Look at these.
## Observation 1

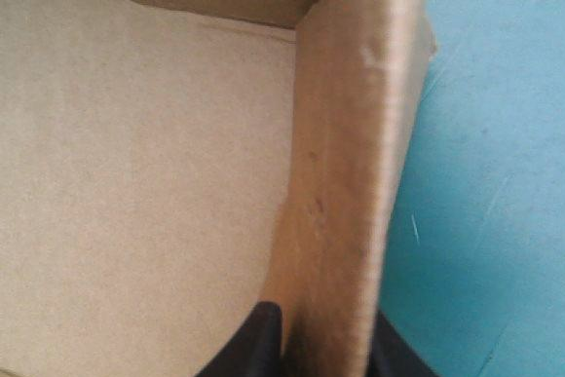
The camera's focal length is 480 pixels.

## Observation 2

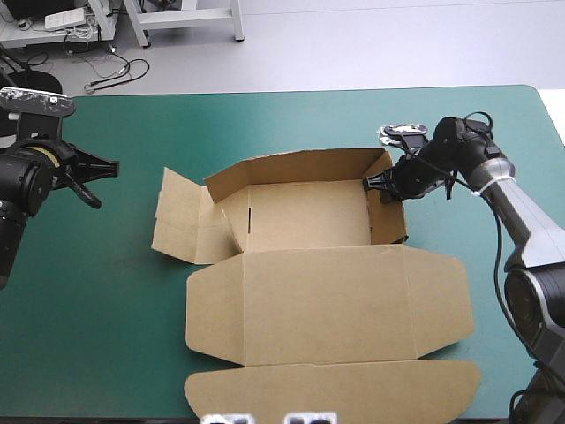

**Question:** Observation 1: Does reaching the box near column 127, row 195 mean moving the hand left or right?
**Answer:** From what I can see, left.

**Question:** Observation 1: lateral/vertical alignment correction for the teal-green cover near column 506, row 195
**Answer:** Move 69 mm right and 17 mm up to align with the teal-green cover near column 506, row 195.

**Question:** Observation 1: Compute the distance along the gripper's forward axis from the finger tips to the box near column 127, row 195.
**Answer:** Around 82 mm forward.

